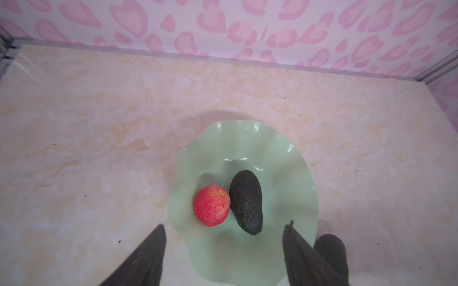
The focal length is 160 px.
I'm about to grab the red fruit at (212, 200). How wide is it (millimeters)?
~53 mm
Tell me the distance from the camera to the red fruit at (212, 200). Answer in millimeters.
~228 mm
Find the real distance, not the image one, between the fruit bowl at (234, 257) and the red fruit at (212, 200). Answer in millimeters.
~80 mm
